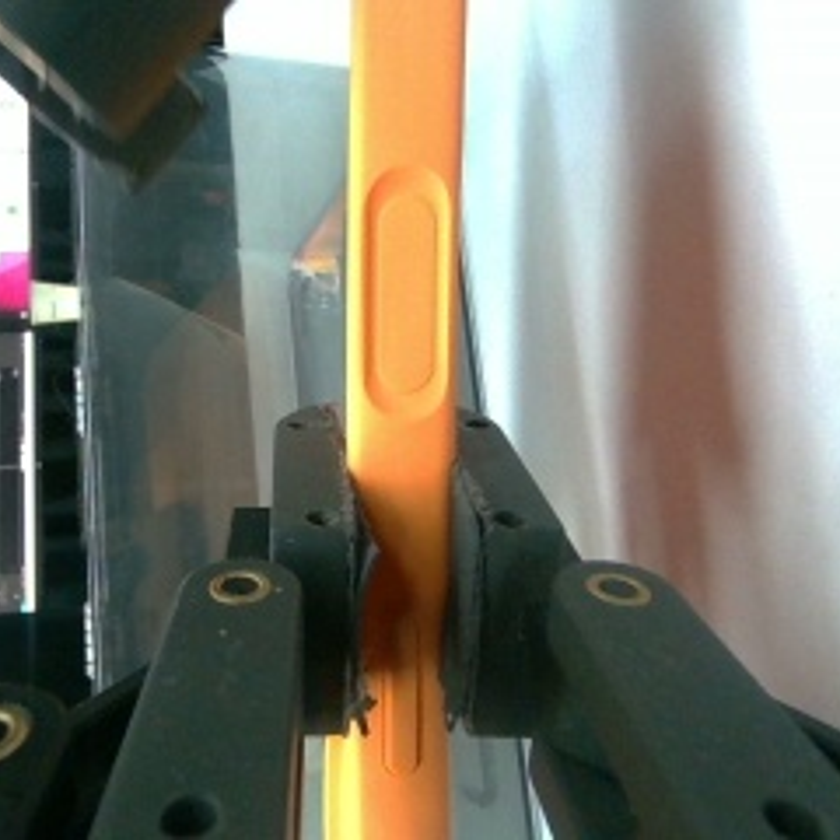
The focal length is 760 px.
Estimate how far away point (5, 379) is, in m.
1.494
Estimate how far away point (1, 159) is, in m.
1.540
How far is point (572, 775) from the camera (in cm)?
7.1
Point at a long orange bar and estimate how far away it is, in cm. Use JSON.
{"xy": [390, 764], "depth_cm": 8.9}
